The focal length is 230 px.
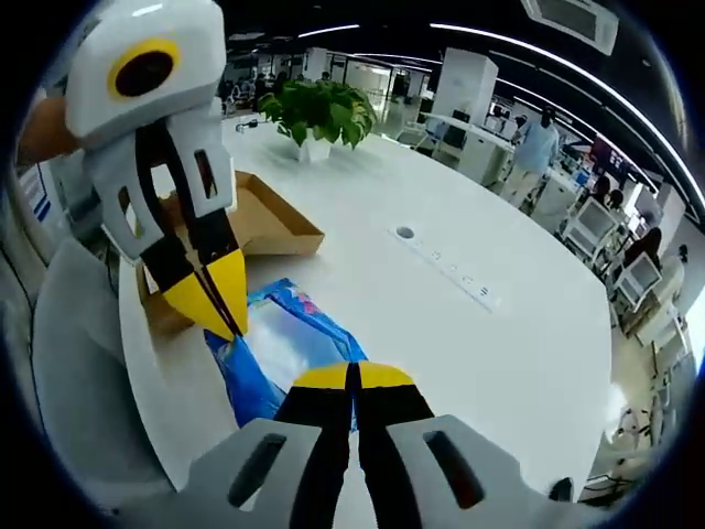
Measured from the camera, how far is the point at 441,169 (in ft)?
2.84

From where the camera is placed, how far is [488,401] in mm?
249

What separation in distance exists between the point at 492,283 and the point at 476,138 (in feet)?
9.26

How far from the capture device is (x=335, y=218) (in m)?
0.51

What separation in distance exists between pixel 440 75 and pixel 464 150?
3.12 metres

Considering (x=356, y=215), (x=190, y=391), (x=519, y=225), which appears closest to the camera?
(x=190, y=391)

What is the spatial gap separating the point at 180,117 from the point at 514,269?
62.7 cm

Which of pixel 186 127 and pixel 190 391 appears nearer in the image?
pixel 186 127

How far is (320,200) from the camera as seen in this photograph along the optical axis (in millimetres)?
558

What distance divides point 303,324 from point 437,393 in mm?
233

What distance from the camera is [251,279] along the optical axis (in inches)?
14.13

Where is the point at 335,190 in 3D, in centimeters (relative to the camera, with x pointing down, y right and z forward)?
(-18.9, -4.8, 60.1)

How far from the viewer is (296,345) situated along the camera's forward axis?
0.13 metres

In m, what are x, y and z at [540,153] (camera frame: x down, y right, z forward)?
(-1.072, 1.873, 1.575)

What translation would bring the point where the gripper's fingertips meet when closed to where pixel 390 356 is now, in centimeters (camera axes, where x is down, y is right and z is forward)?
(7.6, 4.0, 16.9)

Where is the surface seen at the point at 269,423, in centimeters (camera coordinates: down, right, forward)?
(5.0, -2.6, 5.5)

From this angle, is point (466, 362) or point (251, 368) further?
point (466, 362)

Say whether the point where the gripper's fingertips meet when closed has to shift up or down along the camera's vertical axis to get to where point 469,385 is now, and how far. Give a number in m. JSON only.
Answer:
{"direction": "down", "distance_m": 0.124}

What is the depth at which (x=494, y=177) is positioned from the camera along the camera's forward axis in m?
2.77

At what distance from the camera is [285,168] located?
0.68 meters

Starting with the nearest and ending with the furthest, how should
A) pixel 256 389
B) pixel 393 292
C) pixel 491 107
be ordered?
pixel 256 389 < pixel 393 292 < pixel 491 107

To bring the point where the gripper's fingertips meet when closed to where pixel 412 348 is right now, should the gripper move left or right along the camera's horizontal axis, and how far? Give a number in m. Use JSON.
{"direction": "right", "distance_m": 0.073}

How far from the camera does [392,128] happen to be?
4.15 metres

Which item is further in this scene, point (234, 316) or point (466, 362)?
point (466, 362)

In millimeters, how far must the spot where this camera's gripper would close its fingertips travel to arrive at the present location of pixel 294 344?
47

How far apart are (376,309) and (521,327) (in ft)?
0.96

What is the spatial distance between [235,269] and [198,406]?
244 mm
